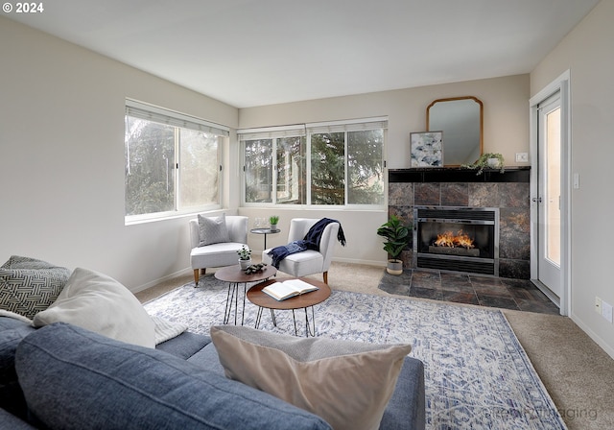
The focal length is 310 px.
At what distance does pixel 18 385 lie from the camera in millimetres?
800

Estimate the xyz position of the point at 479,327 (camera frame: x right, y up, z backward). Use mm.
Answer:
(1430, -936, -2602)

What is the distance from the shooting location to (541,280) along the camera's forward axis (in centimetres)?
370

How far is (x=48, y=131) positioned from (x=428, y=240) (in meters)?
4.48

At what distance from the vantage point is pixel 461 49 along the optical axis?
3133 millimetres

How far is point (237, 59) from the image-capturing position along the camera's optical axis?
3.30m

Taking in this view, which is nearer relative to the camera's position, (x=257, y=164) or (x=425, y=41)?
(x=425, y=41)

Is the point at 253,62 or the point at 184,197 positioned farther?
the point at 184,197

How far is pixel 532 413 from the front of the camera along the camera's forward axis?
1.63 metres

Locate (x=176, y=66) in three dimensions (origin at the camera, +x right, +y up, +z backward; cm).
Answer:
(-146, 165, -348)

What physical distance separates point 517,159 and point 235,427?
4.53m

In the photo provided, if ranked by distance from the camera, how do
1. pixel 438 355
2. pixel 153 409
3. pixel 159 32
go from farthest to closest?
1. pixel 159 32
2. pixel 438 355
3. pixel 153 409

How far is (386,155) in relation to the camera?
4656 mm

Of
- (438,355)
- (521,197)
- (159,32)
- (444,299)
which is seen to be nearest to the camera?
(438,355)

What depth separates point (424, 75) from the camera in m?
3.84

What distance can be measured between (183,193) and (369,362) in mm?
4332

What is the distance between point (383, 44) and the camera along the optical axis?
3.00m

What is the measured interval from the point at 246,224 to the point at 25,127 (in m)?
2.46

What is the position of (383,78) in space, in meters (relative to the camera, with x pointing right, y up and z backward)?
(0.96, 1.72, -3.94)

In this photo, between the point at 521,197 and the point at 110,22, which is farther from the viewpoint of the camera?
the point at 521,197

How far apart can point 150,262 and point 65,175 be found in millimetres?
1349

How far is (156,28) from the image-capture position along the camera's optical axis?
2.64 meters

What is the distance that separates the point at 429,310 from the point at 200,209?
3505 millimetres
